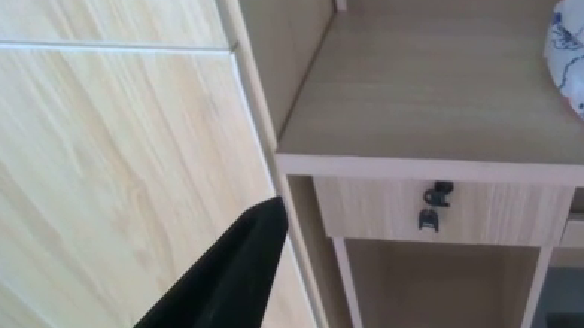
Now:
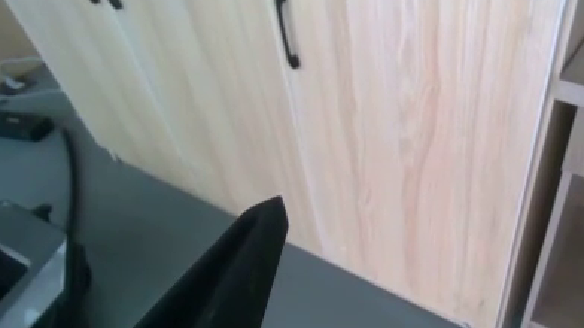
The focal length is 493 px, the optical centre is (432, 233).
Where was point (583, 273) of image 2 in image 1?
[413, 300]
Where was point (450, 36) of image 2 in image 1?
[126, 134]
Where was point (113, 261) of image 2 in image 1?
out of view
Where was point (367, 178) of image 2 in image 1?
[119, 300]
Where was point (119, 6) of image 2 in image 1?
out of view
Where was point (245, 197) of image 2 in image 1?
out of view
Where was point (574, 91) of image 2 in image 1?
[300, 162]
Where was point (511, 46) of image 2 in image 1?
[204, 131]
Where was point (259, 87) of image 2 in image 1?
out of view
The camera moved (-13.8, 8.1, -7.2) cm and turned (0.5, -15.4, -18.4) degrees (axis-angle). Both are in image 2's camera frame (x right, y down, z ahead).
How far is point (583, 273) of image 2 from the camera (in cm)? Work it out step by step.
Match in image 1: (413, 300)
Lens distortion: small
With the camera's turn undone = (413, 300) rotated by (-0.5, 15.4, 18.4) degrees = (524, 318)
Disparity in x = 524 − 583 = -59 px
Pixels from centre = 524 − 432 = 92 px
Depth = (focal length × move right − pixels from centre × move ahead) ÷ disparity = (493 × (-13.8) − 92 × (-7.2)) ÷ (-59) = (-6803.4 − (-662.4)) ÷ (-59) = -6141 ÷ (-59) = 104.1 cm
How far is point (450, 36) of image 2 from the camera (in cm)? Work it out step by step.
Match in image 1: (126, 134)
Lens distortion: small
With the camera's turn undone = (126, 134) rotated by (-0.5, 15.4, 18.4) degrees = (324, 87)
Disparity in x = 324 − 450 = -126 px
Pixels from centre = 324 − 432 = -108 px
Depth = (focal length × move right − pixels from centre × move ahead) ÷ disparity = (493 × (-13.8) − (-108) × (-7.2)) ÷ (-126) = (-6803.4 − 777.6) ÷ (-126) = -7581 ÷ (-126) = 60.2 cm
